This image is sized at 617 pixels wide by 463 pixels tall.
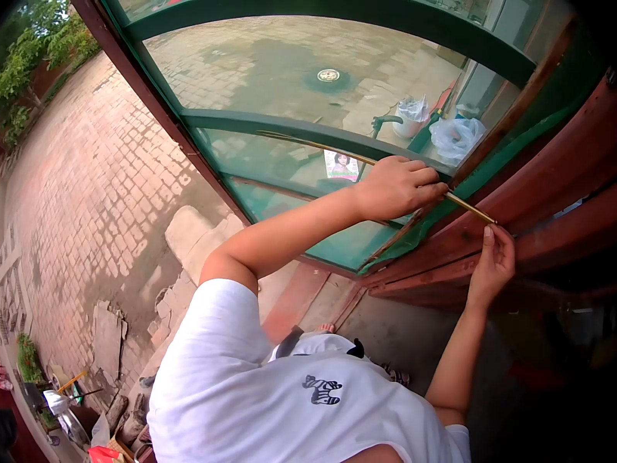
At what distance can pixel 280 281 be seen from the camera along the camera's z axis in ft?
5.20

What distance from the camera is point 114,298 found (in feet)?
6.21

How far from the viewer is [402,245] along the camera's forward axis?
0.57 metres

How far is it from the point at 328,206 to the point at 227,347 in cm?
21.5

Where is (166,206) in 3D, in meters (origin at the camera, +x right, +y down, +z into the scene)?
(-1.457, -0.271, 2.127)

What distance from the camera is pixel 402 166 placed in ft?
0.92

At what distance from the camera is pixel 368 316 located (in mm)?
1441

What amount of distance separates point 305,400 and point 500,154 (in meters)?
0.33

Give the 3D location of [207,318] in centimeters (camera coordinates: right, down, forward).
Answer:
(-10.1, 8.7, 21.1)

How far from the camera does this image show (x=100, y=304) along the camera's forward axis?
6.156ft

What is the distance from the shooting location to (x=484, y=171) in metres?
0.22

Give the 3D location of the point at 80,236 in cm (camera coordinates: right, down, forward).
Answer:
(-330.4, 3.0, 224.1)

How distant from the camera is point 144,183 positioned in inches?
89.84

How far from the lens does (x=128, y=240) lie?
208.4cm

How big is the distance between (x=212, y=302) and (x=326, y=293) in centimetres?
132.6
